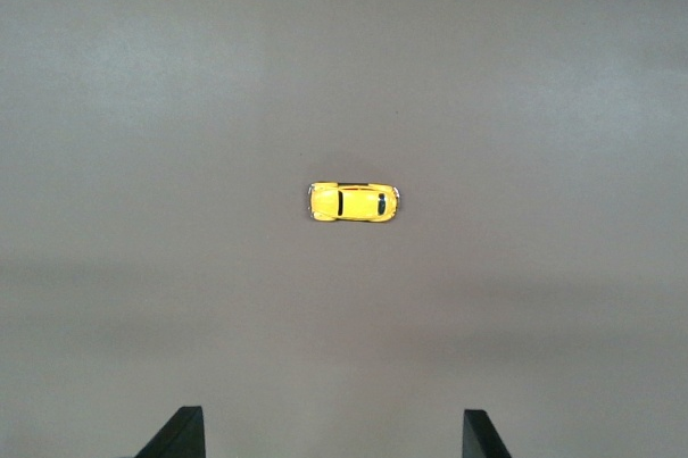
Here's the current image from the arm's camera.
Distance from the claw tips to the yellow beetle car at [372, 202] is estimated at 39.4 cm.
